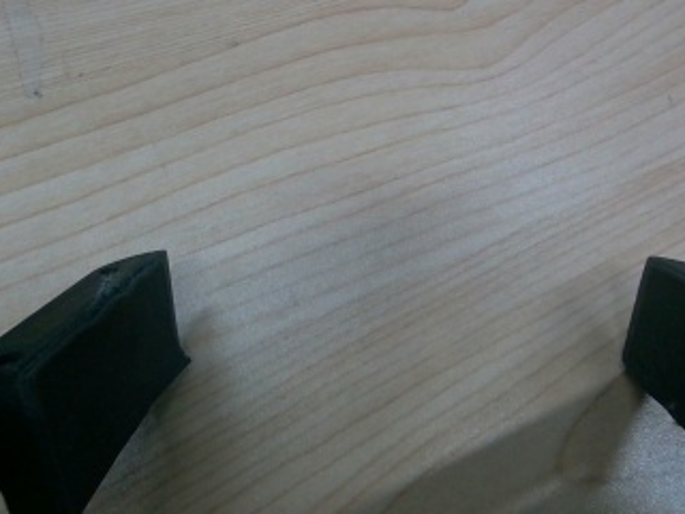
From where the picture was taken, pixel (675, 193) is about 111 millimeters away.
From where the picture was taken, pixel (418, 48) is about 133 millimeters away.
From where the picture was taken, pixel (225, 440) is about 92 millimeters away.
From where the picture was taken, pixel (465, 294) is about 102 millimeters away.
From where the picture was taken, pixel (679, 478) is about 85 millimeters away.
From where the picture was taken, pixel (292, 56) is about 133 millimeters away.
